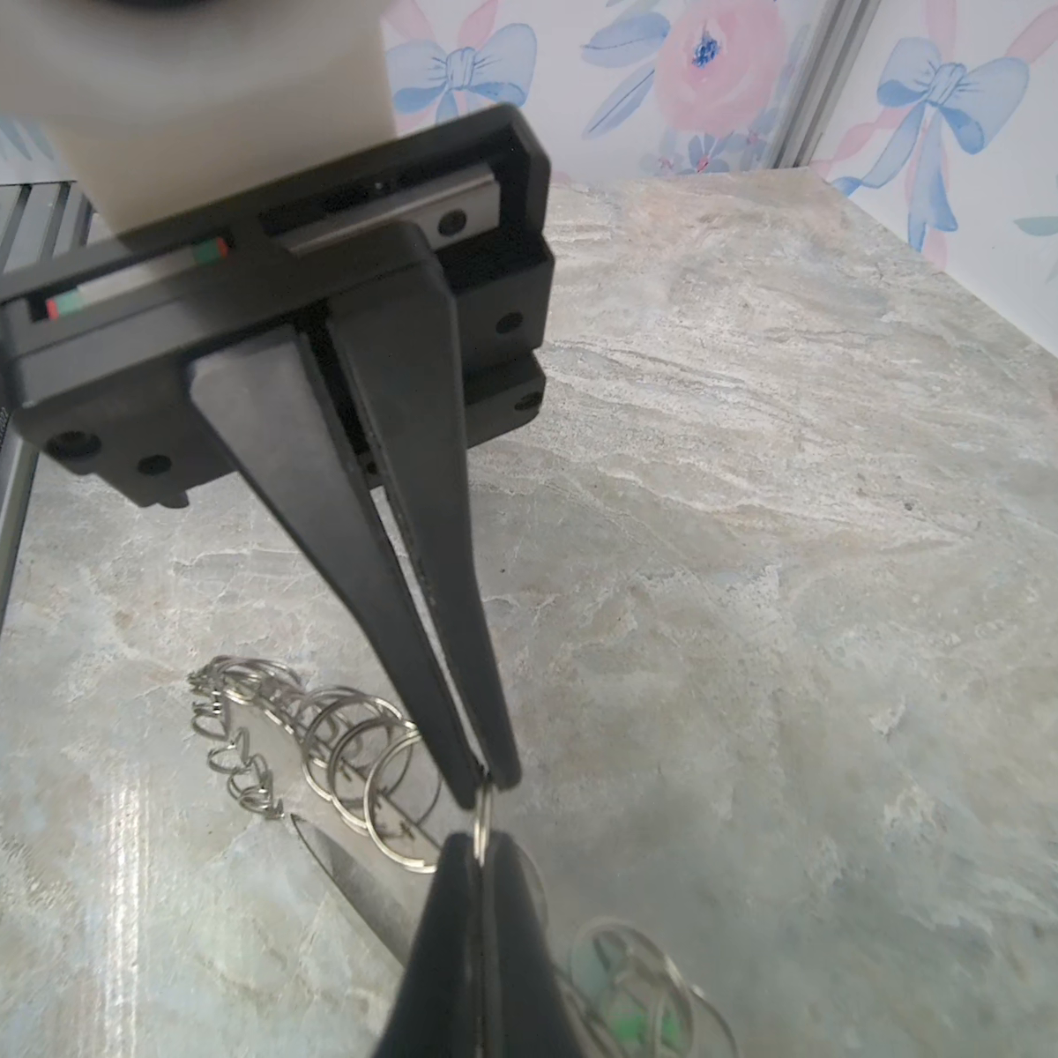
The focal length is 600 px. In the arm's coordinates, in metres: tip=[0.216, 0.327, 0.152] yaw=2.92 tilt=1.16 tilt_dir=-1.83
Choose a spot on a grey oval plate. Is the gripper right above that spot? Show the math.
Grey oval plate: at (353, 883)
Going straight down, the gripper lands at: (436, 970)
Error right in the image: about -0.031 m
Error up in the image: about 0.025 m
Image right, in the arm's axes = (cos(yaw), sin(yaw)) = (cos(2.92), sin(2.92)) = (-0.976, 0.220)
Image up, in the arm's axes = (-sin(yaw), cos(yaw)) = (-0.220, -0.976)
Move = error right * image right + error up * image up = -0.031 * (-0.976, 0.220) + 0.025 * (-0.220, -0.976) = (0.025, -0.031) m
New position = tip + move = (0.216, 0.327) + (0.025, -0.031) = (0.241, 0.296) m
Distance to move = sqrt(0.025^2 + (-0.031)^2) = 0.040 m
Lined up (within 0.02 m)? 0.040 >= 0.02, so no
